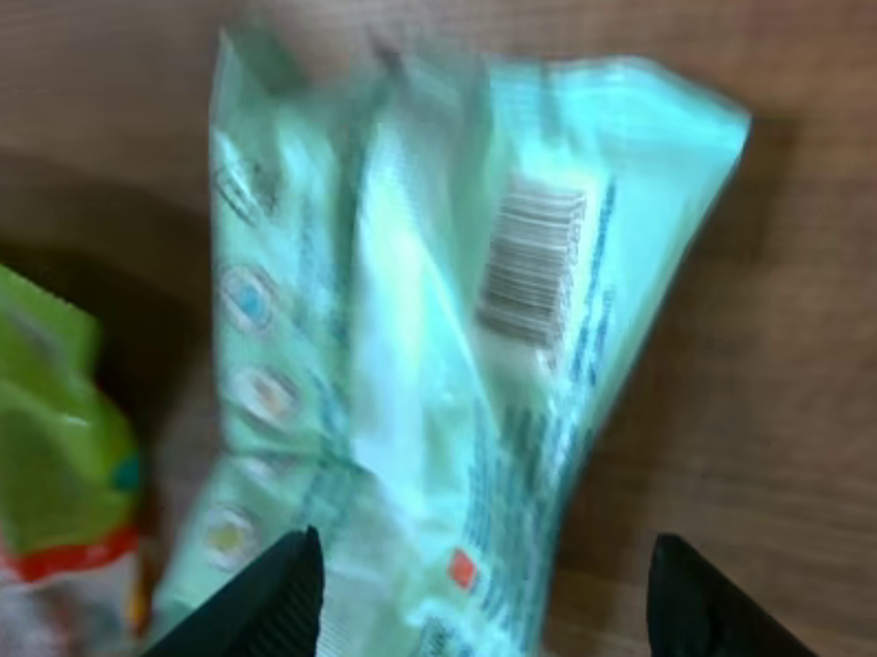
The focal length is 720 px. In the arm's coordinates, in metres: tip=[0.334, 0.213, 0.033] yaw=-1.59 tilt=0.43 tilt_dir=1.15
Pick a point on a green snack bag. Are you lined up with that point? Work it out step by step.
Green snack bag: pixel (462, 201)
Spot straight below the gripper: (526, 505)
Offset right in the picture ~ -0.012 m
Offset up in the picture ~ 0.046 m
Picture right, in the arm's axes = (cos(yaw), sin(yaw)) = (cos(-1.59), sin(-1.59)) = (-0.019, -1.000)
Picture up, in the arm's axes = (-sin(yaw), cos(yaw)) = (1.000, -0.019)
Move = offset right * picture right + offset up * picture up = -0.012 * (-0.019, -1.000) + 0.046 * (1.000, -0.019) = (0.046, 0.011) m
Goal = tip + move = (0.334, 0.213) + (0.046, 0.011) = (0.380, 0.224) m
Length of the move = sqrt(0.046**2 + 0.011**2) = 0.047 m
Lined up (within 0.02 m)? 0.047 >= 0.02, so no
